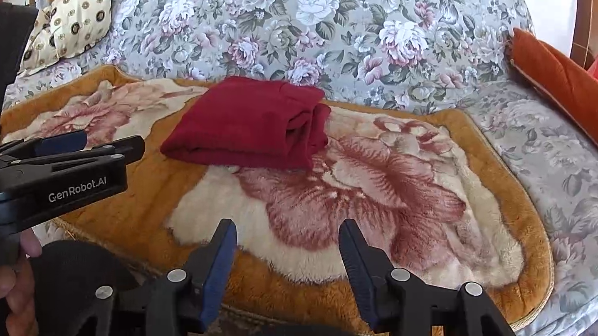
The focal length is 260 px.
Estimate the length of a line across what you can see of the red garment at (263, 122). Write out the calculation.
Actual span ≈ 20.2 cm
Edges: (182, 117), (323, 127)
Span in pixels = √((323 − 182)² + (127 − 117)²) = 141 px
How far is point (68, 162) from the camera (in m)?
0.098
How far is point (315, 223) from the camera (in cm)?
25.0
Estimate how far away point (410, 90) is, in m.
0.522
